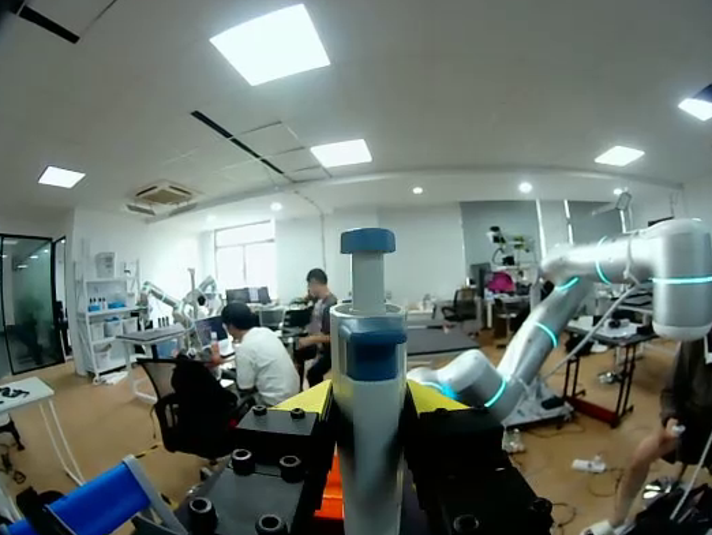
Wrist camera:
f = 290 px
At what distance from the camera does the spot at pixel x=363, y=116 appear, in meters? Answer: 2.35 m
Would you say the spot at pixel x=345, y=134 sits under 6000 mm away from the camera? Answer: yes
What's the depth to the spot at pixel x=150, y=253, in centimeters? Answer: 438 cm
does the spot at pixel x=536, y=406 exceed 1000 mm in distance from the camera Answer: yes
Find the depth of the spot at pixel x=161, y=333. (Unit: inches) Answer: 106 in
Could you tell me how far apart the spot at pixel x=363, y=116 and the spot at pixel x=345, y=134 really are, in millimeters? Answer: 365 mm
